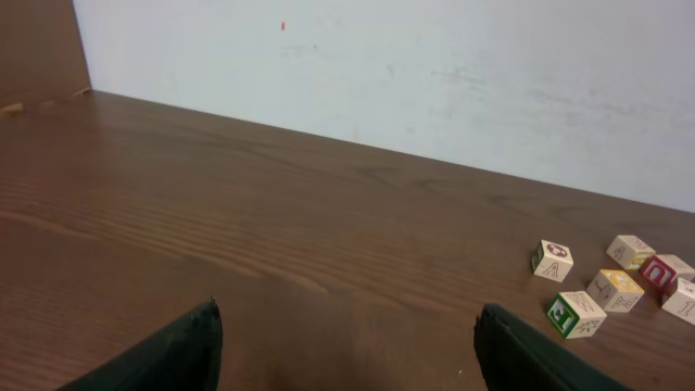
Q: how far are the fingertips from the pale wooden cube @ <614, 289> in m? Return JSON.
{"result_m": 0.367}

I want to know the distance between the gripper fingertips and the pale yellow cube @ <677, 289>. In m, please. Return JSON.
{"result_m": 0.433}

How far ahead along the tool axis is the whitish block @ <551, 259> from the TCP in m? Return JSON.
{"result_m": 0.234}

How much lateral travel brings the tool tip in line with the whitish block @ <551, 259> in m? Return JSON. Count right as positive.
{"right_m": 0.213}

